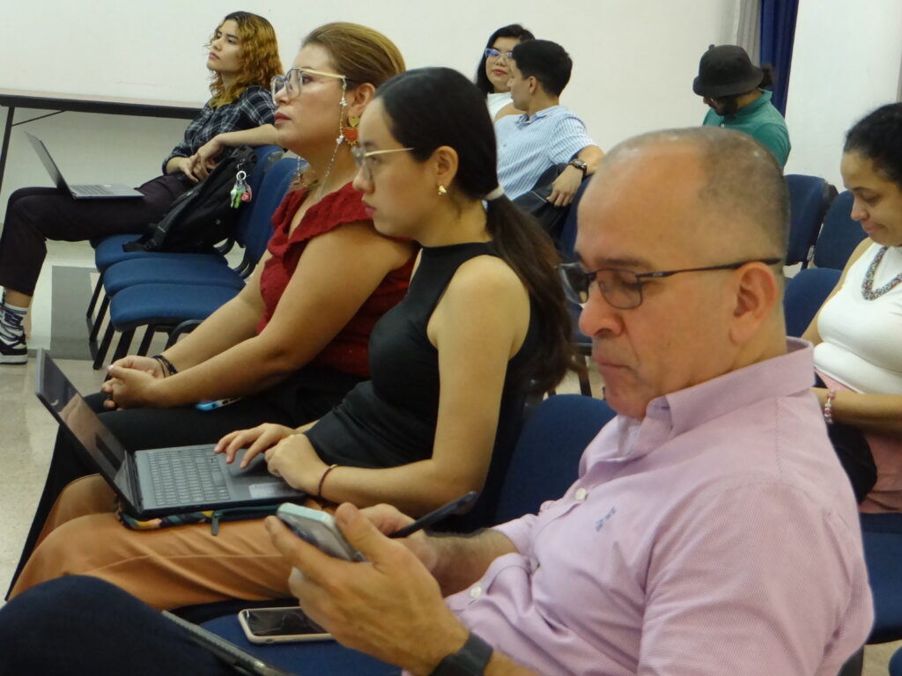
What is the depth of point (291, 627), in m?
1.44
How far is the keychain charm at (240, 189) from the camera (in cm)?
376.2
